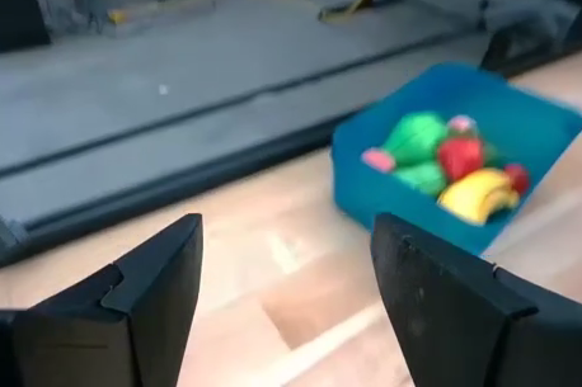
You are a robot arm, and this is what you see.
> can u tell if the banana located at (480, 194) is left or right of gripper
right
> How far is it, along the gripper's heading, from the fingertips to the banana located at (480, 194)? Report lengths in cm.
17.6
